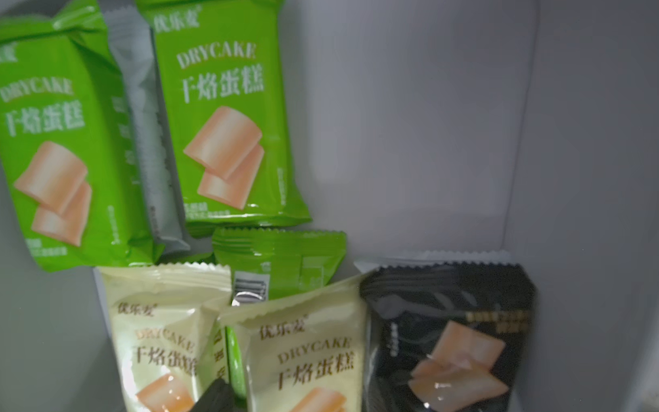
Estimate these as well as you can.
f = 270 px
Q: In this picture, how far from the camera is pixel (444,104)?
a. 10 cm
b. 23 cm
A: a
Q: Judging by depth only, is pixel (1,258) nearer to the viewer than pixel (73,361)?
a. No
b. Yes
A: b
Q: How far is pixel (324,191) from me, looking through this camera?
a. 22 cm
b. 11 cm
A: b
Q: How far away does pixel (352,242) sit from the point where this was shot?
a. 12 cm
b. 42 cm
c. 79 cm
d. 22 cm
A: a
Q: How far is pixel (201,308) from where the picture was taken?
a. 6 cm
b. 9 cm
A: b
